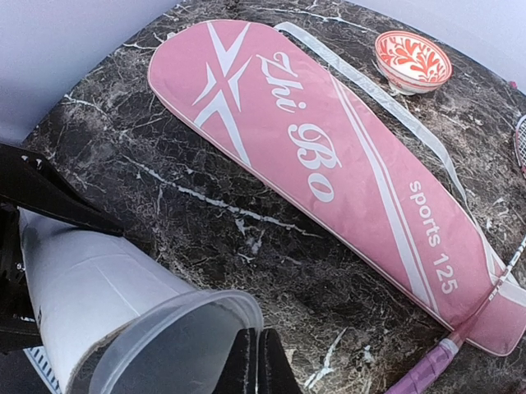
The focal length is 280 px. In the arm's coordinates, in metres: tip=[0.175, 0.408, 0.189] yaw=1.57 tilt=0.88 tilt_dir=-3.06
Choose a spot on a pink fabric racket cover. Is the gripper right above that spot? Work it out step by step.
Pink fabric racket cover: pixel (233, 78)
Spot straight below the gripper: (276, 327)
Gap right in the picture ≈ -0.052 m
Gap up in the picture ≈ 0.330 m
Picture right, in the arm's axes = (cos(yaw), sin(yaw)) = (cos(1.57), sin(1.57)) = (0.001, 1.000)
Picture up, in the arm's axes = (-sin(yaw), cos(yaw)) = (-1.000, 0.001)
Move = gap right * picture right + gap up * picture up = -0.052 * (0.001, 1.000) + 0.330 * (-1.000, 0.001) = (-0.330, -0.052) m
Target = tip + move = (0.175, 0.408) + (-0.330, -0.052) = (-0.155, 0.356) m
Distance to move = sqrt((-0.330)^2 + (-0.052)^2) = 0.334 m
Lined up (within 0.02 m)? 0.334 >= 0.02, so no
